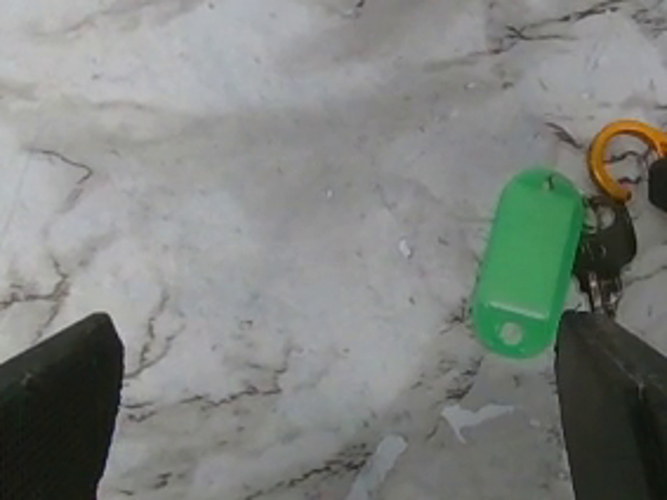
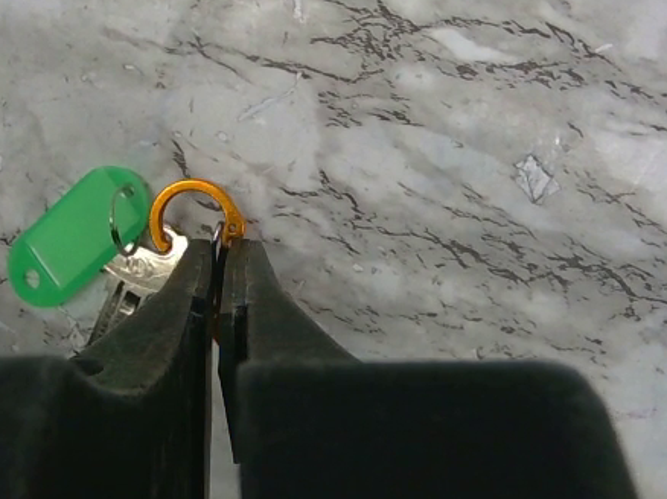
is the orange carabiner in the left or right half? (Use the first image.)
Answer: right
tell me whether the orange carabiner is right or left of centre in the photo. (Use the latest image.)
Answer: left
